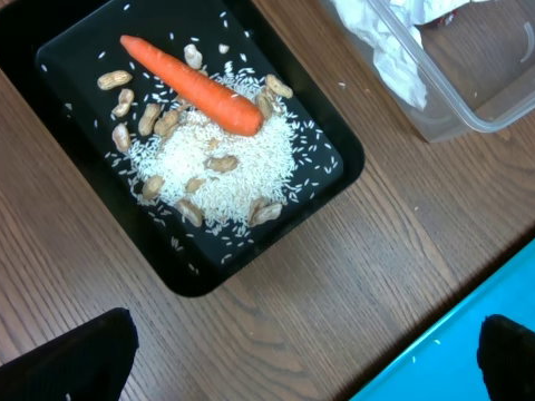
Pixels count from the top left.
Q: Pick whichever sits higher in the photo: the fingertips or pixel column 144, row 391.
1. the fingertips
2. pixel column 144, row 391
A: 1. the fingertips
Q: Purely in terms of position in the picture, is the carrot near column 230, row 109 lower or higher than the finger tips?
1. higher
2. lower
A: 1. higher
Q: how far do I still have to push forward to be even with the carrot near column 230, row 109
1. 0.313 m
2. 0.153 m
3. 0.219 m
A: 3. 0.219 m
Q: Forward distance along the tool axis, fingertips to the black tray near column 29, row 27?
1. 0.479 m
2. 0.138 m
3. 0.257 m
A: 3. 0.257 m
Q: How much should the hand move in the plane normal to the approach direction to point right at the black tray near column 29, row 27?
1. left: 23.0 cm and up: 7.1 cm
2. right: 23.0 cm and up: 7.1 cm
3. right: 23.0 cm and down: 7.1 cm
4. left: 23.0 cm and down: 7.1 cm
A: 1. left: 23.0 cm and up: 7.1 cm
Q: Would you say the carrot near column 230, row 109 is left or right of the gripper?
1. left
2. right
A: 1. left
